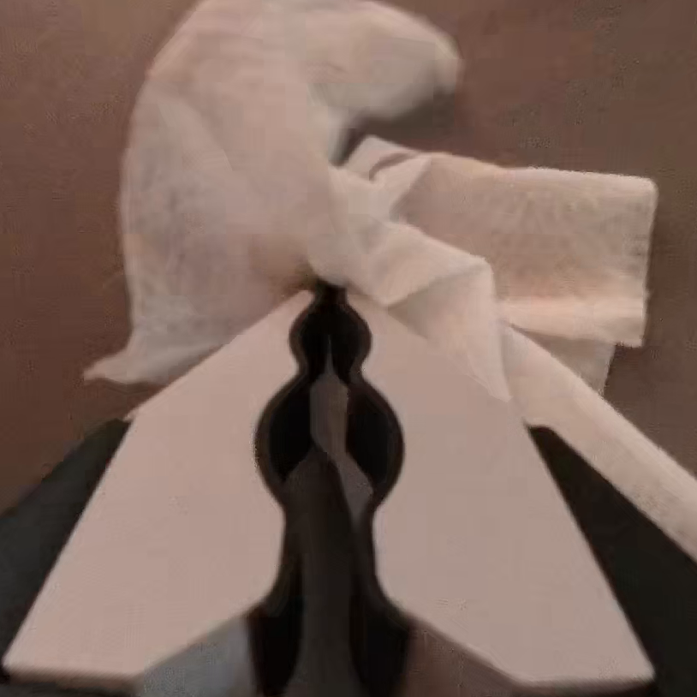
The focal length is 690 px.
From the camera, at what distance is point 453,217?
0.480ft

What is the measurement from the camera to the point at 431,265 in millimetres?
134

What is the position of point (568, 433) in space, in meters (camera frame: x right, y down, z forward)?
(0.043, 0.017, 0.136)

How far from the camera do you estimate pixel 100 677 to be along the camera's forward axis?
63 millimetres

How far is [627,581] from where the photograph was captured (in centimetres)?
7.4

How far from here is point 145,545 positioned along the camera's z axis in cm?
7.6

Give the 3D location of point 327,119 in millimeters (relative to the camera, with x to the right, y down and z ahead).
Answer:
(-5, -49, 148)

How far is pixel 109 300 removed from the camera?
0.166m

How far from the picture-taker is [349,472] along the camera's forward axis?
14.7cm

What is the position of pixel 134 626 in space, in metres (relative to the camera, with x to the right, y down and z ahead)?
(-0.021, 0.028, 0.068)

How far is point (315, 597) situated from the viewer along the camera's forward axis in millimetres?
152

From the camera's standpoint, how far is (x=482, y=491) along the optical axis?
0.085 metres
